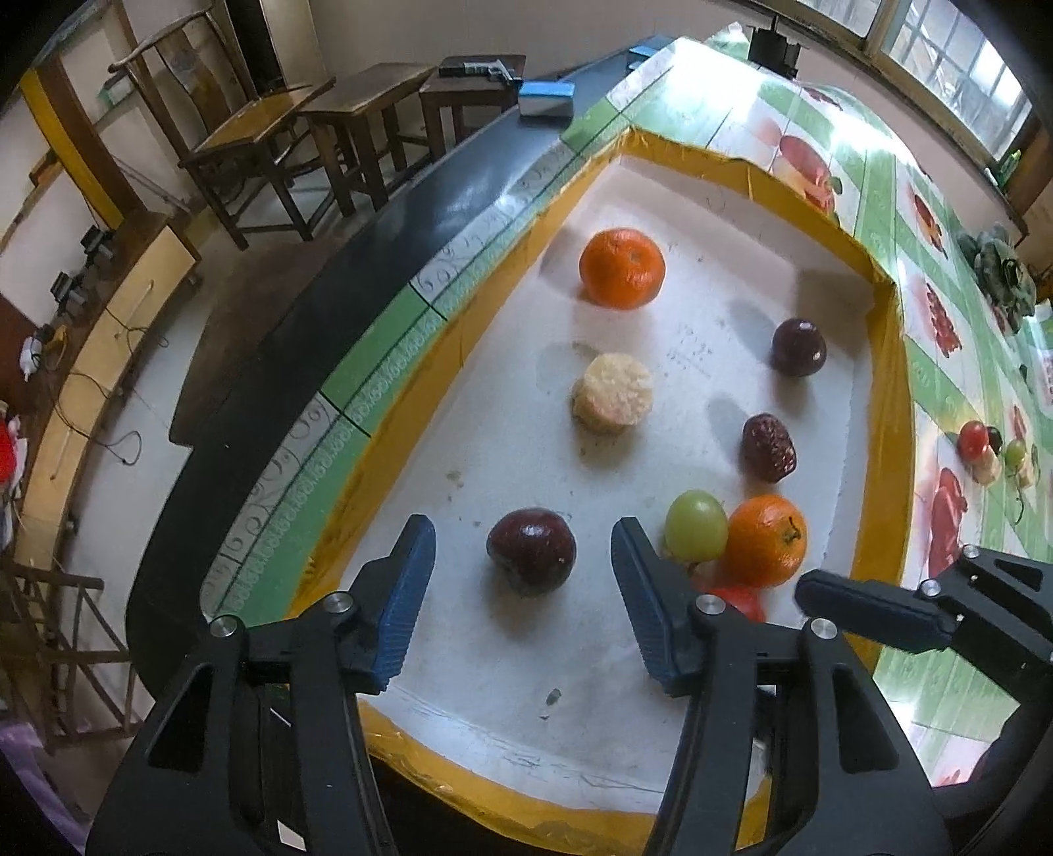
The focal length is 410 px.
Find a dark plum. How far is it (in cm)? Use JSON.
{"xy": [530, 550], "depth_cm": 12.2}
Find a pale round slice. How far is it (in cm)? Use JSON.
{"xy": [611, 393], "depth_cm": 14.9}
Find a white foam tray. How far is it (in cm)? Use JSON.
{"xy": [499, 691], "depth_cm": 12.7}
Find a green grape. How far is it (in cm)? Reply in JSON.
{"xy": [695, 525], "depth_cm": 13.0}
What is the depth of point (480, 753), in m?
0.110
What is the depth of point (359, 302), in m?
0.179
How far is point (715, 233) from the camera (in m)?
0.194
